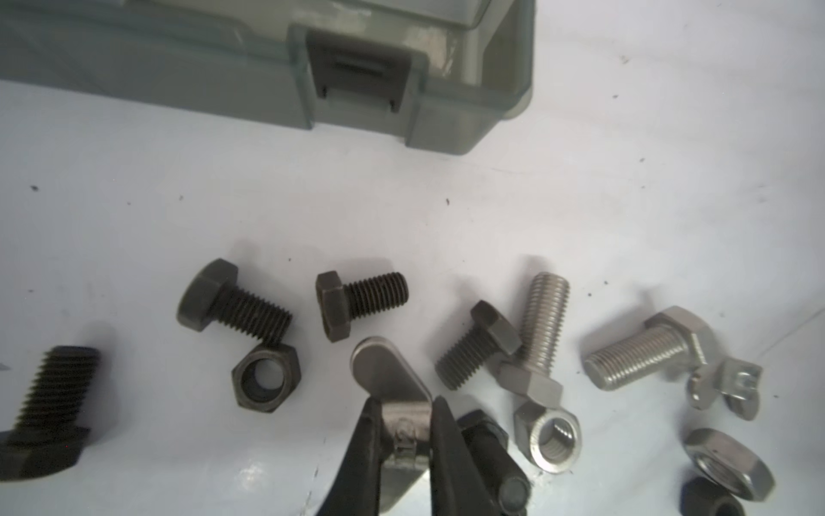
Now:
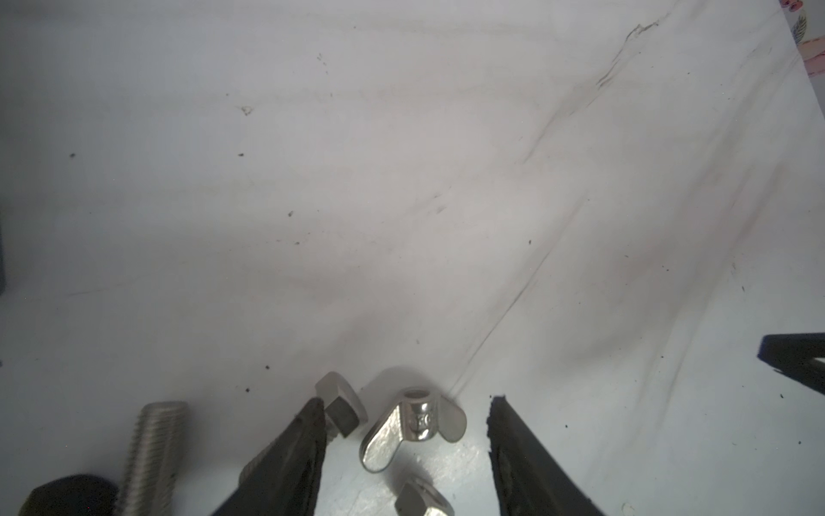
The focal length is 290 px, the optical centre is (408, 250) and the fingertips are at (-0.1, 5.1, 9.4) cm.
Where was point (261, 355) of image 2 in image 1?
[602, 271]
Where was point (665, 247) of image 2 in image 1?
out of view
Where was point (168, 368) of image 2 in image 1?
[541, 252]
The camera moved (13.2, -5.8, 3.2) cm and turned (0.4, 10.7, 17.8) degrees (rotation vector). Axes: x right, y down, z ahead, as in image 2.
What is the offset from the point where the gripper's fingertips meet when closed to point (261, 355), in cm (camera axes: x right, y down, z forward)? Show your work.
In image 1: (602, 271)
Lens distortion: small
Corrected for the turn = (602, 271) rotated by (-0.4, -10.7, -17.8) degrees = (530, 224)
Parallax in x = 530 - 261 = 269 px
Pixels from centre = 530 - 408 = 122 px
Depth = (focal length * move right - pixels from centre * move ahead) / parallax = (290 * 13.2 - 122 * 3.2) / 269 = (3828 - 390.4) / 269 = 3437.6 / 269 = 12.8 cm
Right of the camera ≈ -6.5 cm
Down from the camera ≈ 4.3 cm
From the fingertips = (right, down, depth) - fingertips = (-6.5, 4.3, 12.8) - (-0.1, 5.1, 9.4) = (-6.4, -0.8, 3.4) cm
Is that point where the fingertips would close? no
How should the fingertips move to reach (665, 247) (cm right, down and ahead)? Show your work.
In image 1: out of view, so can't triangulate
Estimated depth ≈ 21.8 cm
Right of the camera = (x - centre x) * depth / focal length = (665 - 408) * 21.8 / 290 = 19.3 cm
Down from the camera = (y - centre y) * depth / focal length = (247 - 250) * 21.8 / 290 = -0.2 cm
From the fingertips = (right, down, depth) - fingertips = (19.3, -0.2, 21.8) - (-0.1, 5.1, 9.4) = (19.4, -5.3, 12.4) cm
Is that point where the fingertips would close? no
